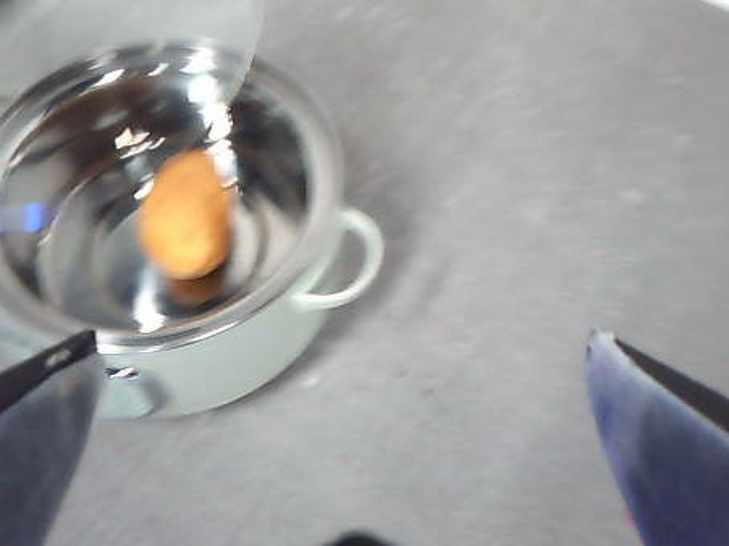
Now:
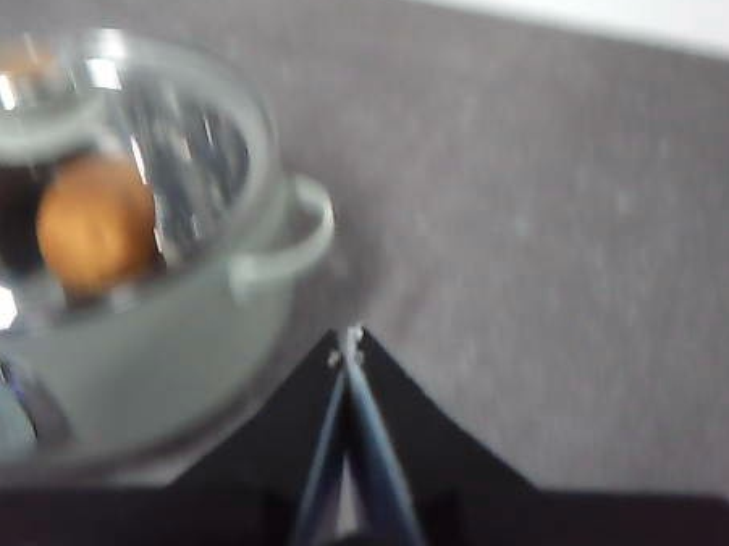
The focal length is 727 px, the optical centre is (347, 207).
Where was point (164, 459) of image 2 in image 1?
[232, 402]
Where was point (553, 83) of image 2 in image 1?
[594, 53]
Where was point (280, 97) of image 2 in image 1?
[336, 47]
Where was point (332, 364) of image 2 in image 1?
on the gripper
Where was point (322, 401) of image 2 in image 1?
on the gripper
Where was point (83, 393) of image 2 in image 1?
[181, 379]
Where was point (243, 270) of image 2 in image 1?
[304, 302]
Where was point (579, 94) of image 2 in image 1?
[616, 70]
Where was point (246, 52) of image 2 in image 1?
out of view
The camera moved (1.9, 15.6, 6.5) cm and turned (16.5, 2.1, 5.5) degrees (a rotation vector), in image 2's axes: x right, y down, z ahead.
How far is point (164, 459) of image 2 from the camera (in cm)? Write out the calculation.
Match in image 1: (232, 402)
Lens distortion: small
Without the rotation = (232, 402) rotated by (-16.5, -2.1, -5.5) degrees = (220, 669)
Shift in y = 669 - 459 = 210 px
Pixels from centre = 669 - 207 = 462 px
Depth = (focal length * move down - pixels from centre * move ahead) / shift = (727 * 15.6 - 462 * 6.5) / 210 = (11341.2 - 3003) / 210 = 8338.2 / 210 = 39.7 cm
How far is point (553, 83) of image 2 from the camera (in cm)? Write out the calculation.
Match in image 1: (594, 53)
Lens distortion: small
Without the rotation = (594, 53) rotated by (-16.5, -2.1, -5.5) degrees = (554, 244)
Shift in y = 244 - 83 = 161 px
Pixels from centre = 244 - 207 = 37 px
Depth = (focal length * move down - pixels from centre * move ahead) / shift = (727 * 15.6 - 37 * 6.5) / 161 = (11341.2 - 240.5) / 161 = 11100.7 / 161 = 68.9 cm
